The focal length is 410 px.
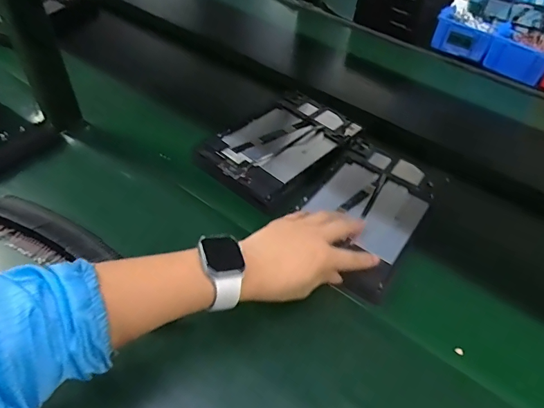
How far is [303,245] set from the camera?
1.383ft

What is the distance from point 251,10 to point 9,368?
79.31 inches

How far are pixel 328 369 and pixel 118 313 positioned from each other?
8.59 inches

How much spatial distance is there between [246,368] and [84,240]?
0.233 meters

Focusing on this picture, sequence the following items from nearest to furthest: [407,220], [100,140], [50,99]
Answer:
[407,220] → [50,99] → [100,140]

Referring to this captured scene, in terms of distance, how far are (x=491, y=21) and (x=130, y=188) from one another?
883mm

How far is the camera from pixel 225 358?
426 millimetres

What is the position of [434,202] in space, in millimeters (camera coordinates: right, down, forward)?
(219, -1, 546)

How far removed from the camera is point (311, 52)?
1090mm

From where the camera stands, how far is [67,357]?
0.292m

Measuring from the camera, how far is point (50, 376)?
28.7 cm

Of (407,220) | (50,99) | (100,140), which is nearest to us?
(407,220)

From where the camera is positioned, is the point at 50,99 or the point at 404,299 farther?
the point at 50,99

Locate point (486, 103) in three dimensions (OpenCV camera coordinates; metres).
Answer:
(0.502, -0.236, 0.953)

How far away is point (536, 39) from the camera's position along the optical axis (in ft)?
2.723

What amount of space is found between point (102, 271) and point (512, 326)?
1.460ft

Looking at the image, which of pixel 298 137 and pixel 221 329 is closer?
pixel 221 329

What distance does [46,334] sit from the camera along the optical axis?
0.903 ft

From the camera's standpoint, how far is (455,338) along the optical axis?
44.9 cm

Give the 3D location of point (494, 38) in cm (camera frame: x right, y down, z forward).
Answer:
(43.5, -32.4, 79.4)

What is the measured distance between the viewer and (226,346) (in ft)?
1.420

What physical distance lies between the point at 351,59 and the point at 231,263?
852 mm

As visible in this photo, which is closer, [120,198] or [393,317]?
[393,317]
